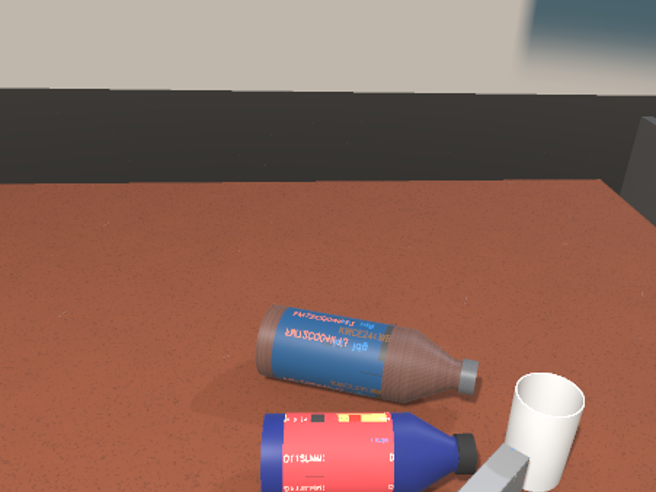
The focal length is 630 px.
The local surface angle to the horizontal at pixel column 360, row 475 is 70°.
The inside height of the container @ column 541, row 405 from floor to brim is 7 centimetres.
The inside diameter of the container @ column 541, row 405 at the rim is 5 centimetres.
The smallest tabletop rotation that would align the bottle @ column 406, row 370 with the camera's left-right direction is 17°.
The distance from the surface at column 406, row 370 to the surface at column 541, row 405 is 11 centimetres.
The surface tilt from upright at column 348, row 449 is 54°.
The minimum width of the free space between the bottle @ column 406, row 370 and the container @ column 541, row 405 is 5 centimetres.
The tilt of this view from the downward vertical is 62°.
